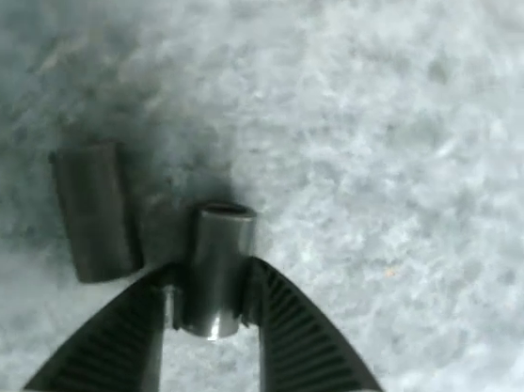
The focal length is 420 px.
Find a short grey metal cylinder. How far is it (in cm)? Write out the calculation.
Position in the image: (215, 274)
Opposite edges: (186, 265), (247, 276)
Span in pixels = √((247 − 186)² + (276 − 265)²) = 62 px
Physical span ≈ 1.6 cm
Distance = focal length × physical span ÷ span in pixels = 420 × 1.6 ÷ 62 = 10.8 cm
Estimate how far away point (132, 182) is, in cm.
11.9
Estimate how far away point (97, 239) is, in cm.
10.8
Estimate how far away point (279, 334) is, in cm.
9.4
